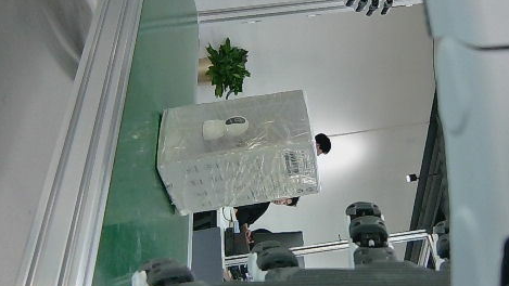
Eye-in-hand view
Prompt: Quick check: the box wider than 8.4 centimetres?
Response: yes

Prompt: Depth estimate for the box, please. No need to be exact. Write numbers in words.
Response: sixty-two centimetres

